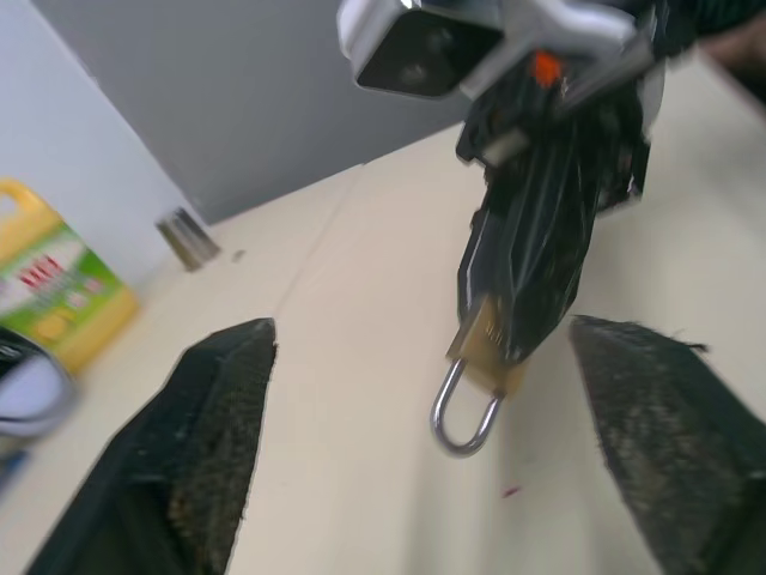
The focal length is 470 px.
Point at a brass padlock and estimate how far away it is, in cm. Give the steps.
Position in the image: (474, 352)
Edges: (451, 365), (511, 395)
Apparent size = √((511 − 451)² + (395 − 365)²) = 67 px
Actual size ≈ 1.8 cm
Depth = focal length × actual size ÷ apparent size = 470 × 1.8 ÷ 67 = 12.6 cm
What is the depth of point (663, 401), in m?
0.070
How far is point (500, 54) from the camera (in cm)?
14.5
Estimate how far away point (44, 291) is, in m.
0.502
